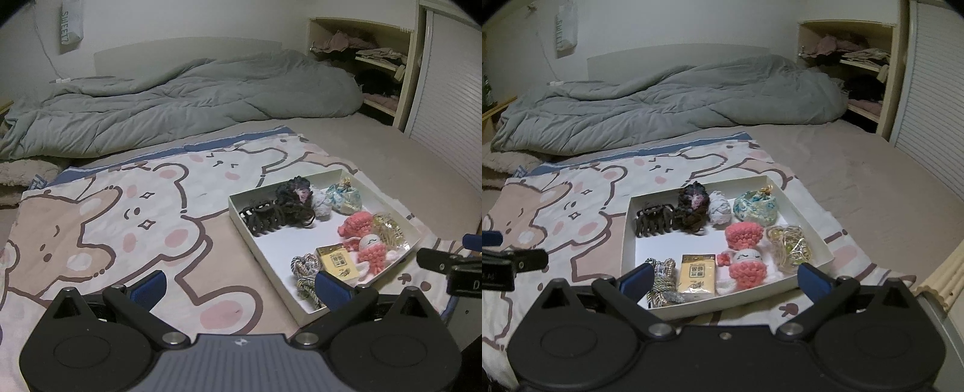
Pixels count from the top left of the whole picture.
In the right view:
the pink crochet doll at (747, 259) z-depth - 31.2 centimeters.
depth of the dark scrunchie at (693, 208) - 42.2 centimeters.
the shallow white box at (628, 230) camera range - 38.9 centimeters.
